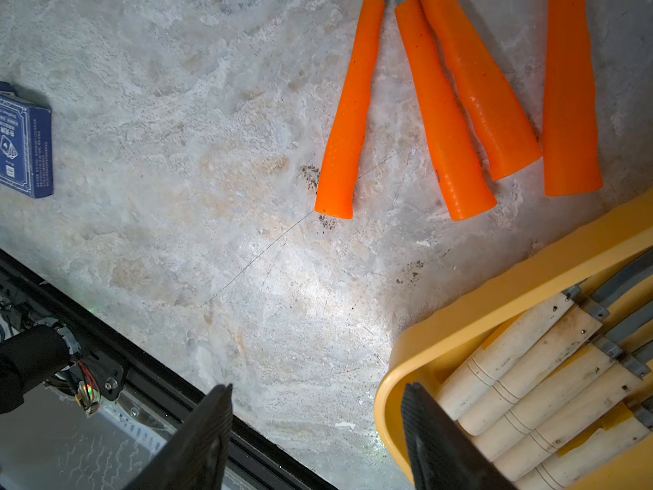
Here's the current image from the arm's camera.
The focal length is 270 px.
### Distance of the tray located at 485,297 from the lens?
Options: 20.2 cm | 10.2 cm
20.2 cm

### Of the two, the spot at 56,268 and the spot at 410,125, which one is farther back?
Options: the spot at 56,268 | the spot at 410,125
the spot at 56,268

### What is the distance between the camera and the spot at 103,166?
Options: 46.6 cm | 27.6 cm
27.6 cm

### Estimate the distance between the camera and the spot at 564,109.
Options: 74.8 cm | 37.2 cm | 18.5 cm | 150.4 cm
18.5 cm

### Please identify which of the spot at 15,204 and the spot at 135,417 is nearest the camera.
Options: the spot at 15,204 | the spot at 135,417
the spot at 15,204

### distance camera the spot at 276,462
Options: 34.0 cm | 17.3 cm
34.0 cm

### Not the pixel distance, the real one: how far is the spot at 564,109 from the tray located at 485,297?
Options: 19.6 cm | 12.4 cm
12.4 cm

